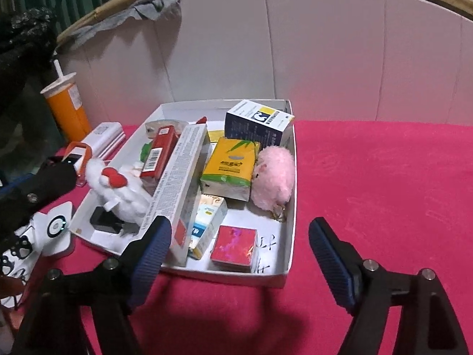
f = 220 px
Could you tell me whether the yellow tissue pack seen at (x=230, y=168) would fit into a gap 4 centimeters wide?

nope

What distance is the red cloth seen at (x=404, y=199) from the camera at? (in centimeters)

22.0 centimeters

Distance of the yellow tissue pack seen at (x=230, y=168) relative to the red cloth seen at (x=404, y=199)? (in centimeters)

22.2 centimeters

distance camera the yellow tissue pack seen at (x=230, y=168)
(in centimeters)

23.2 centimeters

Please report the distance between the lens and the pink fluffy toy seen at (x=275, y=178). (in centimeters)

21.1 centimeters

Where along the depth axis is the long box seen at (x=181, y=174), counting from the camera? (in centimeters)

20.5 centimeters

